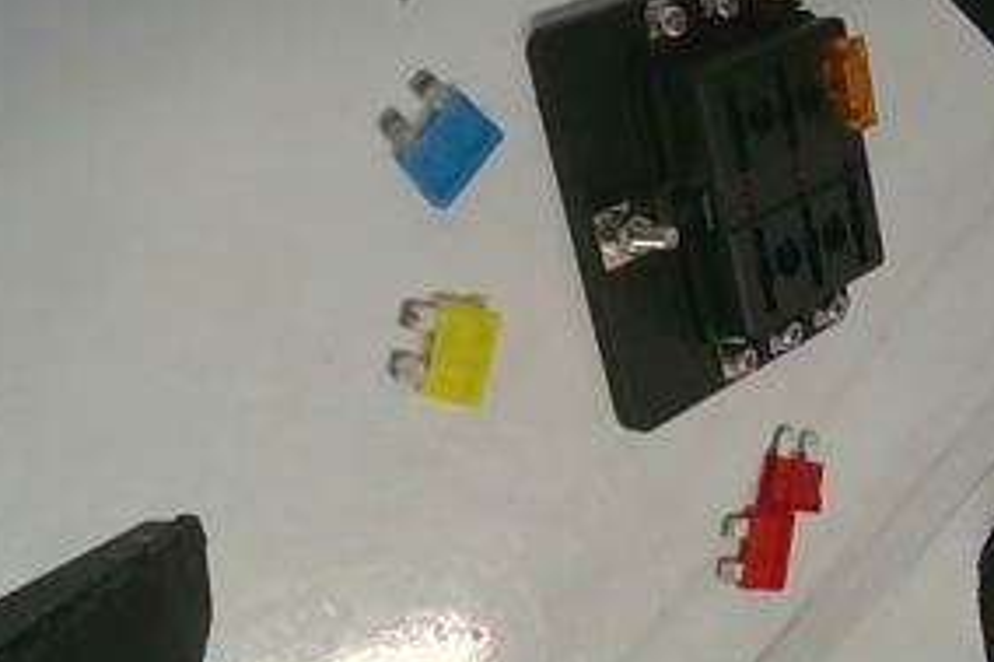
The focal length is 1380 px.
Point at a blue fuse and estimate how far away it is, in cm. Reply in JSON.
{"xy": [446, 145], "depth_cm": 25.0}
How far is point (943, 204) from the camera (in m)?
0.35
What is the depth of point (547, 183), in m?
0.27
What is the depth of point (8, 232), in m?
0.21
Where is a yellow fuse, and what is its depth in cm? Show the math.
Pixel: (456, 327)
Edge pixels: (434, 397), (456, 298)
Size in the image = √((456 - 434)² + (397 - 298)²) = 101 px
True size ≈ 1.9 cm
Depth = focal length × true size / size in the image = 1380 × 1.9 / 101 = 26.0 cm
